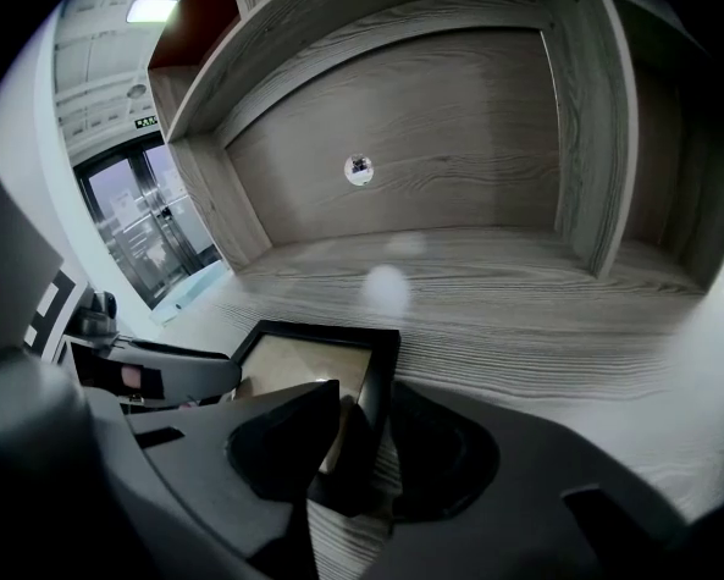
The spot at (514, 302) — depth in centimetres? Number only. 13
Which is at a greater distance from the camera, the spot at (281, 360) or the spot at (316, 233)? spot at (316, 233)
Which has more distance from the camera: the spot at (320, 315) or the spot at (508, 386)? spot at (320, 315)
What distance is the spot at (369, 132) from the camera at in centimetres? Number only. 23
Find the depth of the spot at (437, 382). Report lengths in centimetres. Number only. 10
